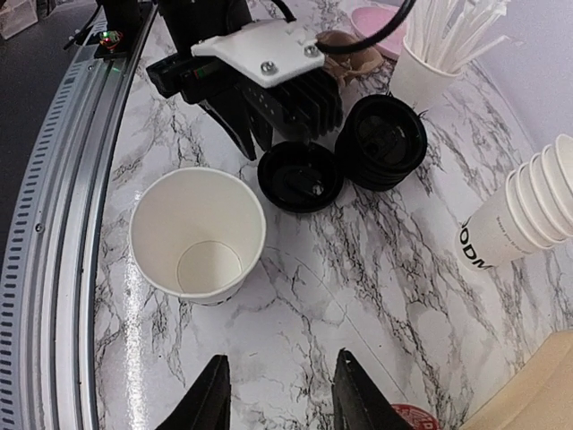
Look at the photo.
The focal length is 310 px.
gripper too close to the red round sticker seen at x=423, y=418. which way should it move sideways, left or right?
Left
How do I get the cup seen at x=418, y=84 to the location of the black lid seen at x=301, y=178? Answer in camera directions: left/right, up/down, forward/back. Roughly is fine.
152 mm left, 124 mm down and 6 mm back
Is the red round sticker seen at x=423, y=418 farther from the camera than the black lid seen at x=301, y=178? Answer farther if so, closer if not.
Closer
The red round sticker seen at x=423, y=418 doesn't move. Which direction in the frame, up or down, does the cup seen at x=418, y=84 have to travel to reach it?
Down
